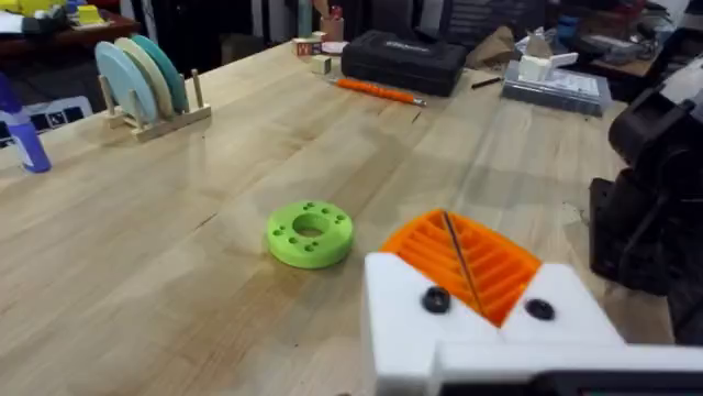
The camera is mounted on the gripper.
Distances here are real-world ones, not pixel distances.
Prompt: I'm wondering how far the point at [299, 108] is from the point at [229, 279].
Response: 0.40 meters

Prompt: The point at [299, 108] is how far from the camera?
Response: 0.69 meters

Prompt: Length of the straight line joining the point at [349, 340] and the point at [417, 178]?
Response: 0.27 meters

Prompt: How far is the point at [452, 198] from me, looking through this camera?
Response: 0.50 meters

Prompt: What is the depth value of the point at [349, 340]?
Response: 0.33 meters

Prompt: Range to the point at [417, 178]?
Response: 0.53 meters

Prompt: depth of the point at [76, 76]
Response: 1.38 meters

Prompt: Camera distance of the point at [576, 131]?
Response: 0.69 meters

